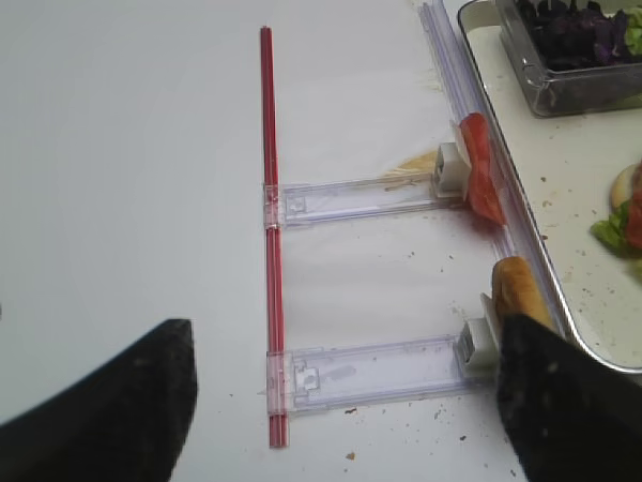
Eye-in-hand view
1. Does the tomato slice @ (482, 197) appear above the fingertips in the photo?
yes
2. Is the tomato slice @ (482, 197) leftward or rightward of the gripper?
right
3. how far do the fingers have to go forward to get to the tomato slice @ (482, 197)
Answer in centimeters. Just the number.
24.2
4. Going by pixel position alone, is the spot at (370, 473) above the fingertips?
no
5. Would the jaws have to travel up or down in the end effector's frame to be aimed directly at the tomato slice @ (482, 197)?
down
